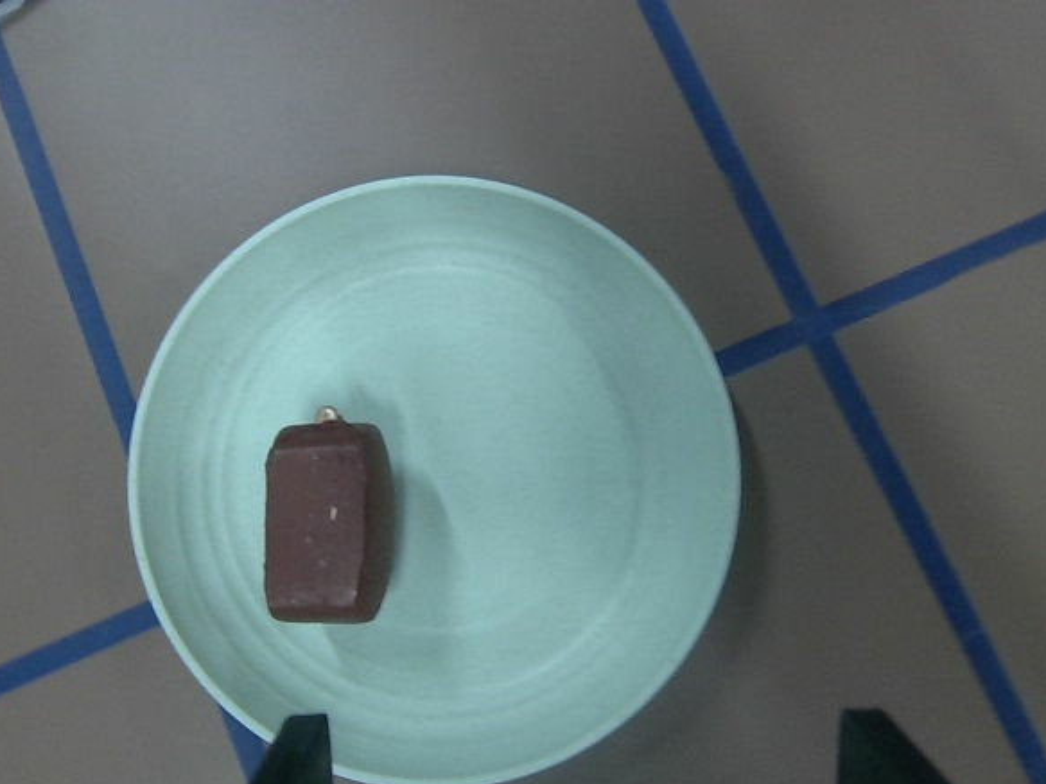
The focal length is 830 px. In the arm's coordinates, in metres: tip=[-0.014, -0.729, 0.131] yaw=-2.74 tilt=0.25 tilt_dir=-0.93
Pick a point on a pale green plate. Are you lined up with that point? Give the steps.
Pale green plate: pixel (539, 381)
Spot straight below the gripper: (573, 653)
Offset right in the picture ≈ -0.011 m
Offset up in the picture ≈ 0.093 m
Picture right, in the arm's axes = (cos(yaw), sin(yaw)) = (cos(-2.74), sin(-2.74)) = (-0.920, -0.391)
Picture up, in the arm's axes = (-sin(yaw), cos(yaw)) = (0.391, -0.920)
Move = offset right × picture right + offset up × picture up = -0.011 × (-0.920, -0.391) + 0.093 × (0.391, -0.920) = (0.046, -0.081) m
Target = tip + move = (-0.014, -0.729) + (0.046, -0.081) = (0.032, -0.810) m
Length of the move = √(0.046² + (-0.081)²) = 0.093 m
Lined up (within 0.02 m)? 0.093 ≥ 0.02, so no
